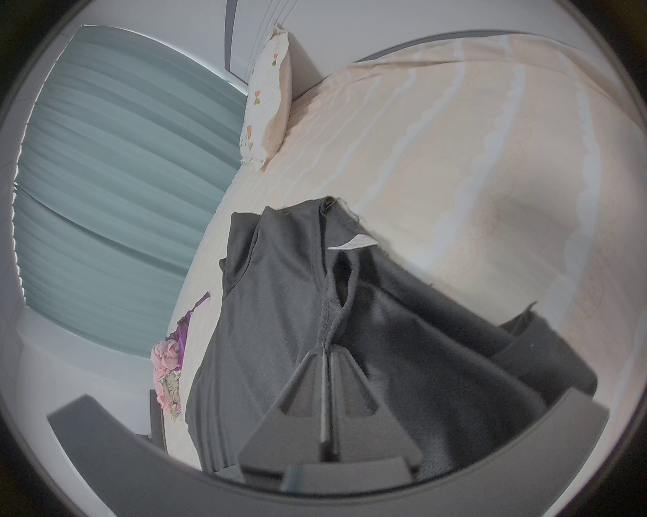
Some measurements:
<question>Need depth of point (253, 335) from the camera.</question>
<answer>about 18.9 centimetres</answer>
<question>Please compute the straight-line distance between point (192, 328) and point (253, 335).</question>
<answer>about 43.5 centimetres</answer>
<question>What's the camera's distance to point (374, 335)?</question>
<answer>about 10.0 centimetres</answer>
<question>In this picture, how far from the camera is point (192, 328)?</question>
<answer>about 44.8 centimetres</answer>
<question>Which is nearer to the camera, would you say: point (475, 180) or point (223, 354)?</question>
<answer>point (475, 180)</answer>
<question>In terms of depth, which comes first from the camera: point (311, 127) or point (162, 241)?</question>
<answer>point (311, 127)</answer>
